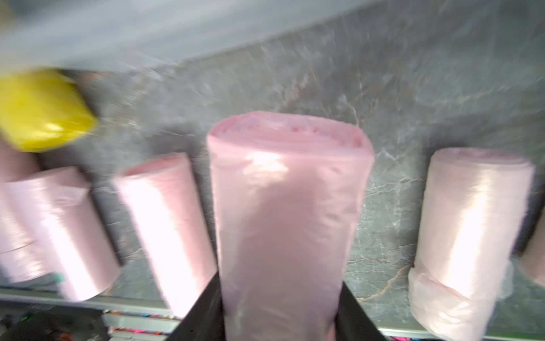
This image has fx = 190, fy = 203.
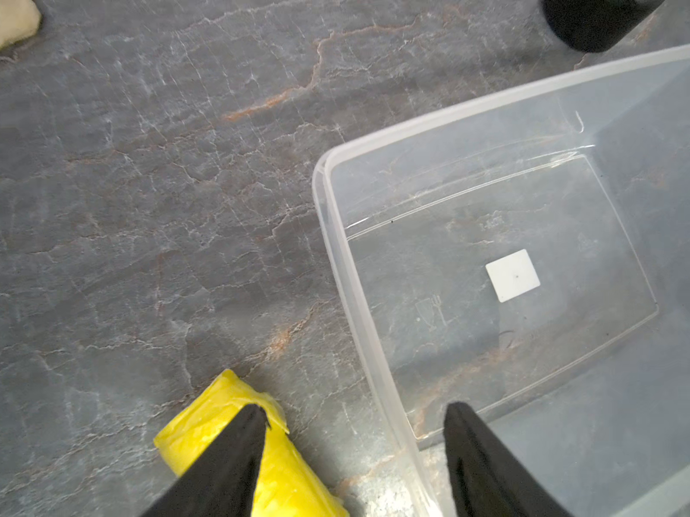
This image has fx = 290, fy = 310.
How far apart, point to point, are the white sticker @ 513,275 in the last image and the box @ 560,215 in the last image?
About 73 millimeters.
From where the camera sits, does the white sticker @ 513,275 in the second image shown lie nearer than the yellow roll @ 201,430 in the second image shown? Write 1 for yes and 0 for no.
0
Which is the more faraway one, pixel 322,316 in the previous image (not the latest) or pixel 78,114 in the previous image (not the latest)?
Pixel 78,114 in the previous image (not the latest) lies farther out.
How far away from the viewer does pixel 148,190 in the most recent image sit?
Maybe 213 millimeters.
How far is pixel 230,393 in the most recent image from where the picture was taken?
Depth: 163 millimeters.
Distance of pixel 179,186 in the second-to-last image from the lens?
It's 151 millimeters away.
